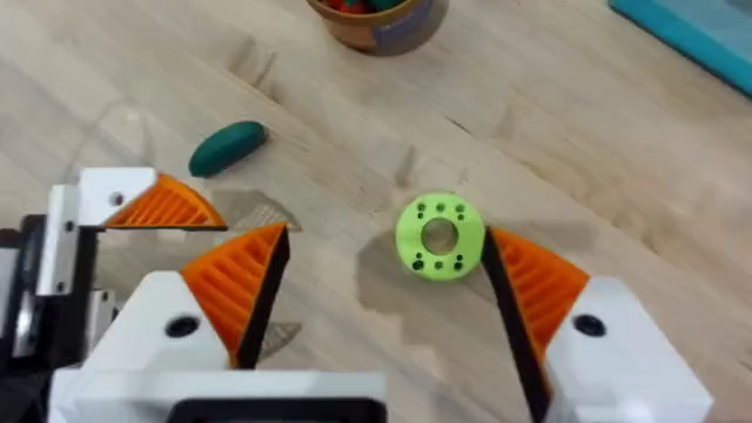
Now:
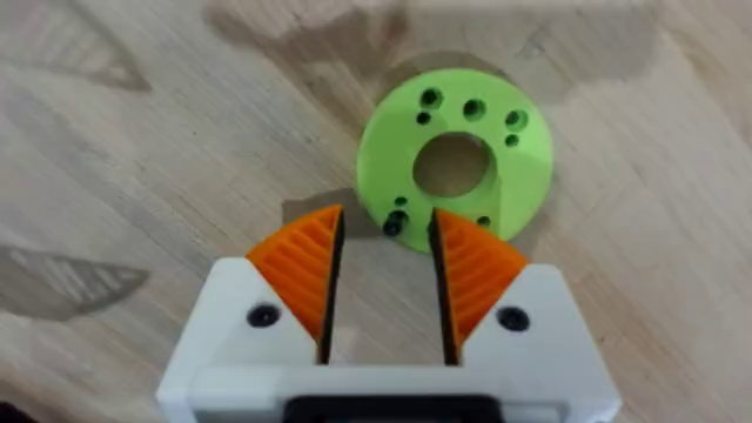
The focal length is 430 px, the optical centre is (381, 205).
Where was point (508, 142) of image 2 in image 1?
[459, 218]
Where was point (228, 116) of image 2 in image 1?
[335, 235]
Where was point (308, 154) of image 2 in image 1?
[373, 246]
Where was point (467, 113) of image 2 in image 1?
[438, 209]
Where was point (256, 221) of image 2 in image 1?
[353, 284]
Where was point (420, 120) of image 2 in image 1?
[419, 216]
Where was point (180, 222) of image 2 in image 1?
[316, 292]
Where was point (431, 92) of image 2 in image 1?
[421, 204]
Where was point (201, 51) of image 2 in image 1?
[322, 209]
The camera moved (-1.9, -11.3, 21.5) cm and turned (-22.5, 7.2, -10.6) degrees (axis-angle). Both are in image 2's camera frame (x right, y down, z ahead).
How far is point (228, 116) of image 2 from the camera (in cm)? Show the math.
Same point in image 1: (335, 235)
Lens distortion: small
With the camera's turn undone = (335, 235) rotated by (22.5, -7.2, 10.6) degrees = (286, 45)
Disparity in y = 45 - 116 = -71 px
Pixels from centre = 45 - 205 = -160 px
Depth = (focal length × move down - pixels from centre × move ahead) / disparity = (430 × (-11.3) - (-160) × 21.5) / (-71) = (-4859 - (-3440)) / (-71) = -1419 / (-71) = 20.0 cm
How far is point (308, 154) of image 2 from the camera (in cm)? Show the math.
Same point in image 1: (373, 246)
Lens distortion: small
With the camera's turn undone = (373, 246) rotated by (22.5, -7.2, 10.6) degrees = (325, 66)
Disparity in y = 66 - 154 = -88 px
Pixels from centre = 66 - 205 = -139 px
Depth = (focal length × move down - pixels from centre × move ahead) / disparity = (430 × (-11.3) - (-139) × 21.5) / (-88) = (-4859 - (-2988.5)) / (-88) = -1870.5 / (-88) = 21.3 cm
